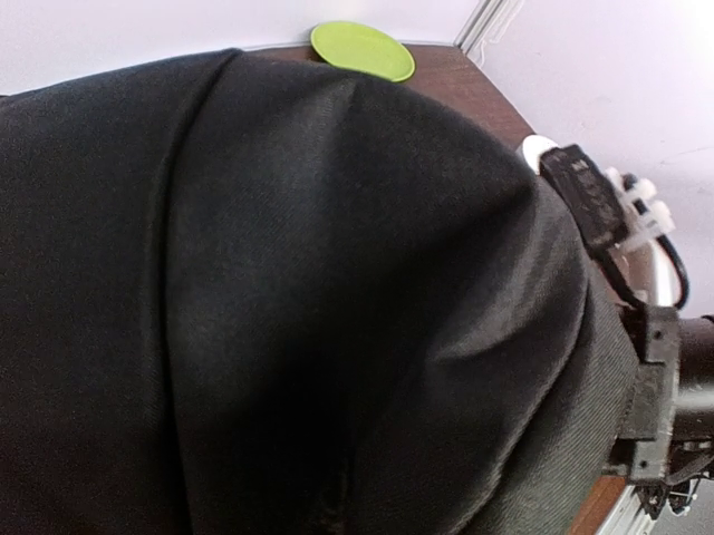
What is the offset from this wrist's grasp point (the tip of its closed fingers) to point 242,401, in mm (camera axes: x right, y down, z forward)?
(-28, -26, -17)

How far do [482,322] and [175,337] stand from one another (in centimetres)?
6.4

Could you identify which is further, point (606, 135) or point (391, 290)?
point (606, 135)

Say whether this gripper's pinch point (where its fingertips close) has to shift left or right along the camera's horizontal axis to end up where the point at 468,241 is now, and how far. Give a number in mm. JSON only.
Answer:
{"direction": "right", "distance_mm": 19}

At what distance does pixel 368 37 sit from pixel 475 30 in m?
0.266

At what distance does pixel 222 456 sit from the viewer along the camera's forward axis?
0.074 metres

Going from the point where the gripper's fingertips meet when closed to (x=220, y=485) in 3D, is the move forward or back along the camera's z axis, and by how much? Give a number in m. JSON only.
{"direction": "back", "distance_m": 0.020}

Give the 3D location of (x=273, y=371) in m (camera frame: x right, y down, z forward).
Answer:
(-0.020, 0.020, 0.078)

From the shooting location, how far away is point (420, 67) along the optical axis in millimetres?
512

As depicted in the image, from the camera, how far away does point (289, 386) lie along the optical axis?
79 mm

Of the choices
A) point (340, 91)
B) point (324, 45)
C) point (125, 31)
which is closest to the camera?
point (340, 91)

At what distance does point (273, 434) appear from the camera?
77 millimetres

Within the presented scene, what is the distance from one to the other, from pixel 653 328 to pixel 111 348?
6.23 inches

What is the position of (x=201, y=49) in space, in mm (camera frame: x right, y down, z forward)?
(-211, -293, 386)

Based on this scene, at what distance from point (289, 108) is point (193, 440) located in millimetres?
77

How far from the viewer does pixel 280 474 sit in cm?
7.6

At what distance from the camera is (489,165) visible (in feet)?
0.237

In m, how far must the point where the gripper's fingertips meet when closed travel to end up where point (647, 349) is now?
0.097

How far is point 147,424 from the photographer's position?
7.2 cm

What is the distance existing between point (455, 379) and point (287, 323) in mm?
36

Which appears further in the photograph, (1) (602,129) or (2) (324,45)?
(1) (602,129)

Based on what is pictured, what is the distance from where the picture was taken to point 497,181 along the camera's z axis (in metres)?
0.072

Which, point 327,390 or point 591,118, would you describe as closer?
point 327,390

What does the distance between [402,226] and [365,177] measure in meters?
0.013

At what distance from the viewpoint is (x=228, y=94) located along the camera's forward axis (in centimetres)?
7.8

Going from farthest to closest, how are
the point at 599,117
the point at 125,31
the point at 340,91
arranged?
the point at 599,117 > the point at 125,31 > the point at 340,91

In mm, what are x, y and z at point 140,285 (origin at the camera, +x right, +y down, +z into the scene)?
(-52, 2, 76)
